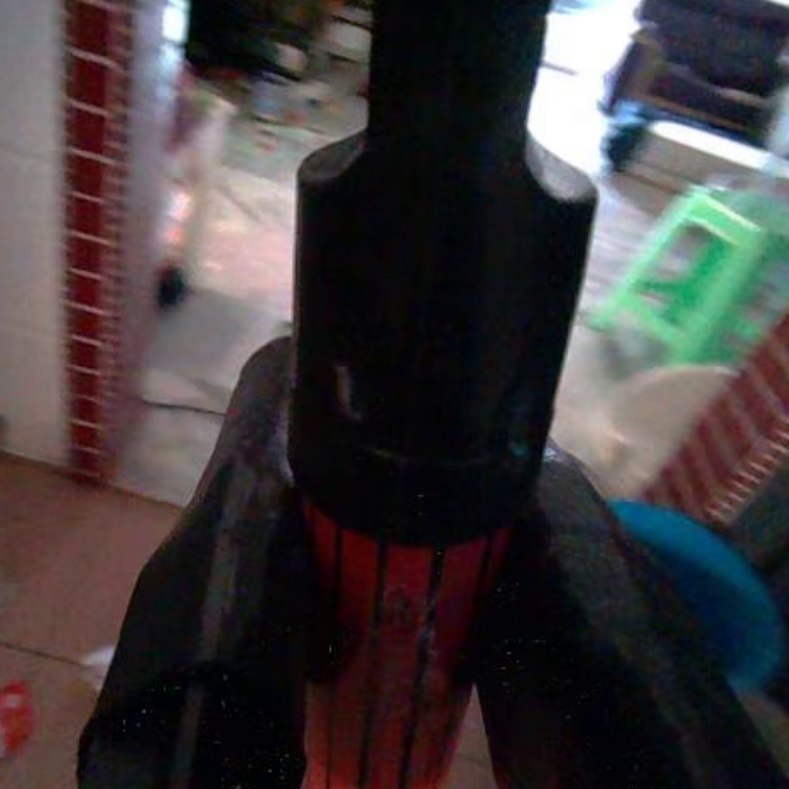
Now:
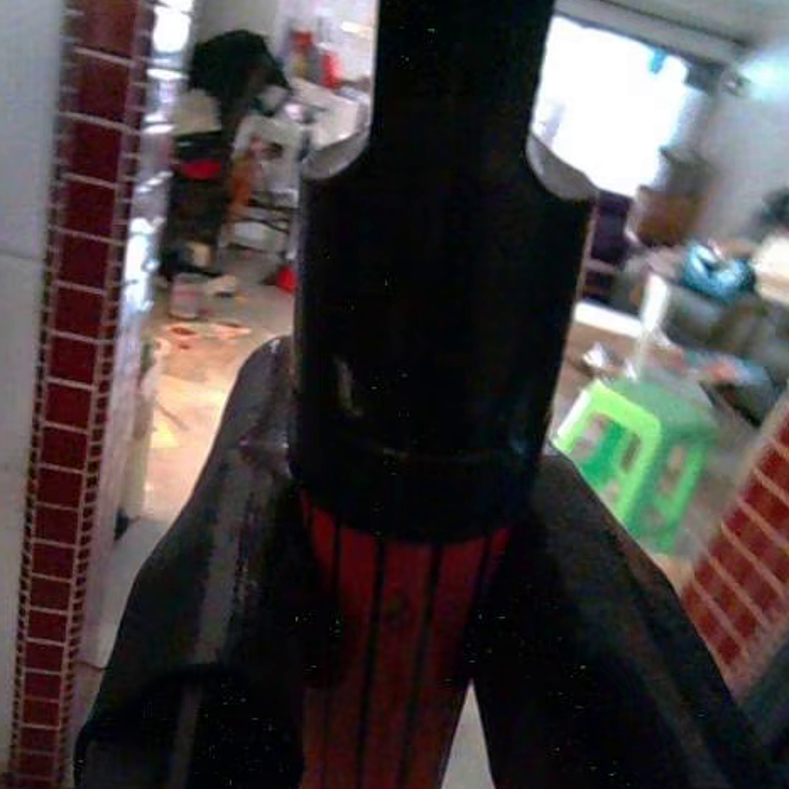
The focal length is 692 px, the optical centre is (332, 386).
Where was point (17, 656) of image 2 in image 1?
[62, 355]
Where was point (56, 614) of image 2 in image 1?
[93, 313]
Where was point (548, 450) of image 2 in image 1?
on the gripper
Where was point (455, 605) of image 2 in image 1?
on the gripper
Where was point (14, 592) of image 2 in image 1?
[55, 289]
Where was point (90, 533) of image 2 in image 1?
[120, 228]
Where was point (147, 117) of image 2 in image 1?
out of view
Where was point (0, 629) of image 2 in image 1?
[46, 327]
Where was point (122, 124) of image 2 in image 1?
out of view
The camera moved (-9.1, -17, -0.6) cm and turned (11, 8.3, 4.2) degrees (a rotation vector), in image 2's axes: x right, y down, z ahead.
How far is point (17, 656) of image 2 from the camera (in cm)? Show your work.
In image 1: (62, 355)
Lens distortion: small
Without the rotation = (62, 355) rotated by (-11, -8.3, -4.2) degrees = (-63, 517)
Disparity in y = 517 - 656 = -139 px
Pixels from centre = 517 - 386 = 131 px
Depth = (focal length * move down - pixels from centre * move ahead) / disparity = (692 * (-17) - 131 * (-0.6)) / (-139) = (-11764 - (-78.6)) / (-139) = -11685.4 / (-139) = 84.1 cm
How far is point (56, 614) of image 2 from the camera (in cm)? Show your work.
In image 1: (93, 313)
Lens distortion: small
Without the rotation = (93, 313) rotated by (-11, -8.3, -4.2) degrees = (-26, 469)
Disparity in y = 469 - 614 = -145 px
Pixels from centre = 469 - 386 = 83 px
Depth = (focal length * move down - pixels from centre * move ahead) / disparity = (692 * (-17) - 83 * (-0.6)) / (-145) = (-11764 - (-49.8)) / (-145) = -11714.2 / (-145) = 80.8 cm
